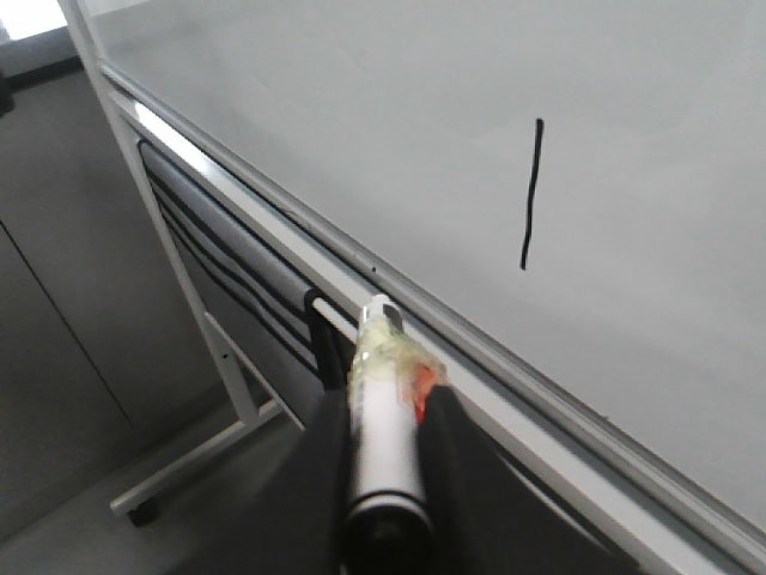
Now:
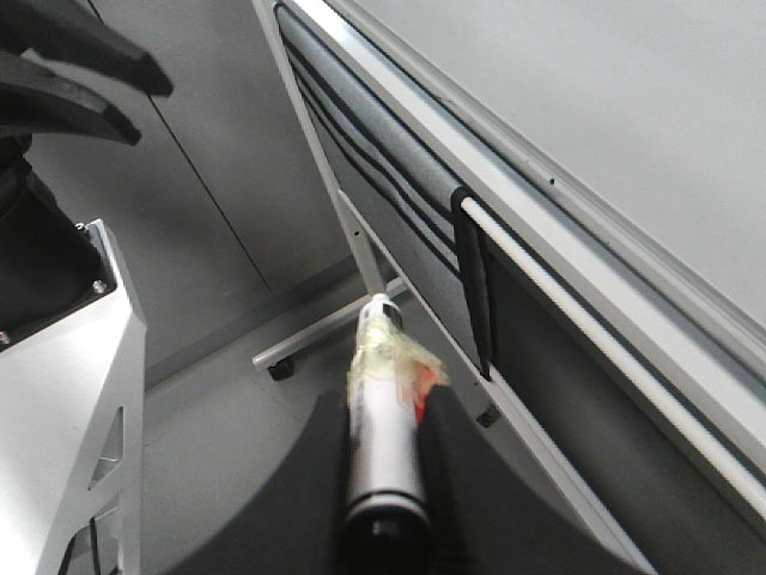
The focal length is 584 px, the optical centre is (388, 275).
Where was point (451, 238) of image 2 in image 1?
[307, 338]
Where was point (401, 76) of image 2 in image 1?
[253, 196]
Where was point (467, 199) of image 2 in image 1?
[317, 299]
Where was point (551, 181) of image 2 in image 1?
[373, 269]
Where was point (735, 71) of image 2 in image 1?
[465, 170]
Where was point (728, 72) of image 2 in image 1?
[462, 171]
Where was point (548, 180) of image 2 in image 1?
[371, 268]
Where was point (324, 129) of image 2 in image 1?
[188, 251]
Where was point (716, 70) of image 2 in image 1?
[455, 170]
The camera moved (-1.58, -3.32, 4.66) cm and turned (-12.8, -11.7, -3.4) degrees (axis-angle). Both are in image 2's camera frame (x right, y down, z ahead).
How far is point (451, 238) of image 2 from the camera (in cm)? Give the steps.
Same point in image 1: (307, 338)
Lens distortion: small
With the camera's turn undone = (307, 338) rotated by (12.8, 11.7, 3.4) degrees = (428, 205)
Shift in y = 205 - 238 = -33 px
Pixels from centre = 205 - 275 = -70 px
Depth = (focal length * move down - pixels from centre * move ahead) / shift = (584 * (-3.32) - (-70) * 4.66) / (-33) = (-1938.88 - (-326.2)) / (-33) = -1612.68 / (-33) = 48.9 cm
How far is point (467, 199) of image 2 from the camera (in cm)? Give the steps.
Same point in image 1: (317, 299)
Lens distortion: small
With the camera's turn undone = (317, 299) rotated by (12.8, 11.7, 3.4) degrees = (440, 166)
Shift in y = 166 - 199 = -33 px
Pixels from centre = 166 - 275 = -109 px
Depth = (focal length * move down - pixels from centre * move ahead) / shift = (584 * (-3.32) - (-109) * 4.66) / (-33) = (-1938.88 - (-507.94)) / (-33) = -1430.94 / (-33) = 43.4 cm
